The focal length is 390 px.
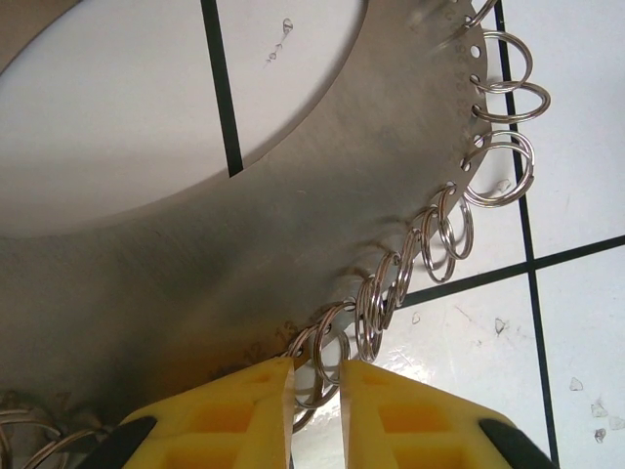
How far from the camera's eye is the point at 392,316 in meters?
0.12

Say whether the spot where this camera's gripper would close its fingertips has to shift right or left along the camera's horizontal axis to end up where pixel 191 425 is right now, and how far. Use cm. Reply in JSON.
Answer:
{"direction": "left", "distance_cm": 2.1}

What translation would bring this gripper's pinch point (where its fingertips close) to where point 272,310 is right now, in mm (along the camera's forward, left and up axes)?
(9, 11, 15)

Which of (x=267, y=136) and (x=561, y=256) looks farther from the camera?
(x=561, y=256)

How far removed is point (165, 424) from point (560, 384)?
145 mm

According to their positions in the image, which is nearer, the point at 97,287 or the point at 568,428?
the point at 97,287

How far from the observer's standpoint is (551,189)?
14.2 centimetres

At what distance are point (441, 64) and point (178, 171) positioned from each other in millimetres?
89

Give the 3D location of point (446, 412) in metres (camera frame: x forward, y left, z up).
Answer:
(0.066, -0.024, -0.030)

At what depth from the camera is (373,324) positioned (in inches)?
4.46

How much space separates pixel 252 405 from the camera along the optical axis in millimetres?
70

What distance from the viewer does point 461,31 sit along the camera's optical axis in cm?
12.6

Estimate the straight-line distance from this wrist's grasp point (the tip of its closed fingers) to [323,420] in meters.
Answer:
0.02

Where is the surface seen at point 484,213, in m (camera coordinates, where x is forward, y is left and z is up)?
(0.131, -0.059, 0.008)

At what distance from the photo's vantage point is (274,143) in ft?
0.34

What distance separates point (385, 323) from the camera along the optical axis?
0.378 ft

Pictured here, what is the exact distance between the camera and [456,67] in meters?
0.12

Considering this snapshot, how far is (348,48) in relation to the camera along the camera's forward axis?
0.11 meters

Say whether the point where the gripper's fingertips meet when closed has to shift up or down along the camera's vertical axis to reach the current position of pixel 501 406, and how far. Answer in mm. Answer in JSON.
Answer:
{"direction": "down", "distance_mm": 25}

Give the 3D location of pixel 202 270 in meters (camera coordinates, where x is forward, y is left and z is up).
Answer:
(0.096, 0.027, -0.008)

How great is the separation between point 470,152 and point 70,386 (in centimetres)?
13.0

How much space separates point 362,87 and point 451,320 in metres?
0.08

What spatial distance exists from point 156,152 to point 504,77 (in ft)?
0.39

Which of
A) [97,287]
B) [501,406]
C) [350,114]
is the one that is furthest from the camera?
[501,406]

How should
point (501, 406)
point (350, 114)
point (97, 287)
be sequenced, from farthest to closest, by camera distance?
1. point (501, 406)
2. point (350, 114)
3. point (97, 287)

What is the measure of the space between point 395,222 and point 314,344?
1.69 inches
